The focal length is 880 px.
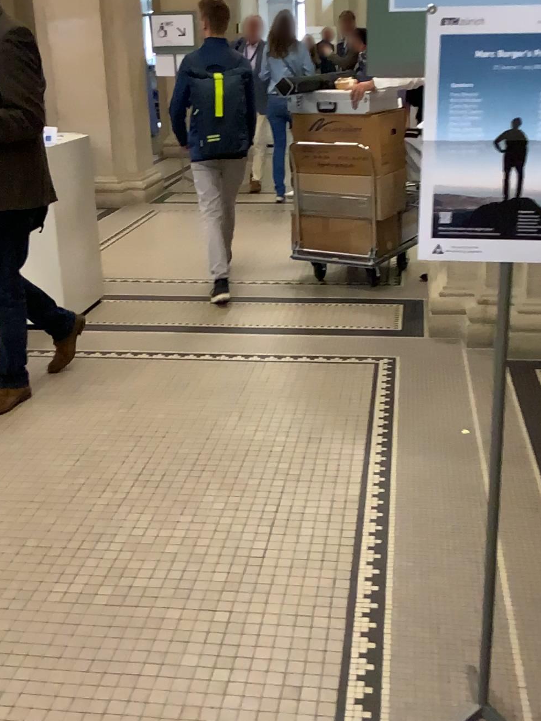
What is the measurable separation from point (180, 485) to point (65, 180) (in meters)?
2.30

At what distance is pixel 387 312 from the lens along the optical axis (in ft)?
15.7

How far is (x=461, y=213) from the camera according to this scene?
4.87ft

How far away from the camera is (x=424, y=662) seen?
221 centimetres

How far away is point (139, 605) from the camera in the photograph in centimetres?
247

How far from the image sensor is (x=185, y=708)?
2.09 metres

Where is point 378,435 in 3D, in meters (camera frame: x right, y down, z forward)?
(0.42, 0.29, 3.44)

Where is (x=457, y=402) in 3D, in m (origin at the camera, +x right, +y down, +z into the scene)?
(0.80, 0.18, 3.73)

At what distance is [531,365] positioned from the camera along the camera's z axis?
4.06 metres

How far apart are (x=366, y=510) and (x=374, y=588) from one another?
44cm

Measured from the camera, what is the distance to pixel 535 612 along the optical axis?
233cm

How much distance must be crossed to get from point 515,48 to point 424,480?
1.92 m

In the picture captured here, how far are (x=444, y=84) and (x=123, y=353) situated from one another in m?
3.18

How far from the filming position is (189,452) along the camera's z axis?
3355mm

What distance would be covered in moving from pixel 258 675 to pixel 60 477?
1291 mm

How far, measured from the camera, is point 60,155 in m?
4.73

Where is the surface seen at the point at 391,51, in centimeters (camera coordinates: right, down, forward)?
(20, -51, 143)
